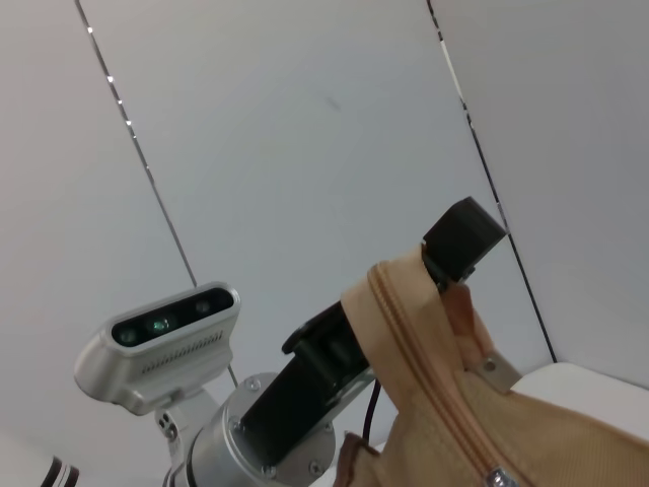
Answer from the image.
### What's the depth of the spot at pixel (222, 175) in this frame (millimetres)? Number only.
740

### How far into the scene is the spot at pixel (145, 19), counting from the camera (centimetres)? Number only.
71.3

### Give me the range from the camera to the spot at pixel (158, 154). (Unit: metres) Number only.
0.722

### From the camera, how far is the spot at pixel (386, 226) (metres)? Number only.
0.791

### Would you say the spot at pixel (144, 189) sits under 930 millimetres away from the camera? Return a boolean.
True

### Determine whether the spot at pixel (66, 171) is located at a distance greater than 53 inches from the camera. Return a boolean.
False

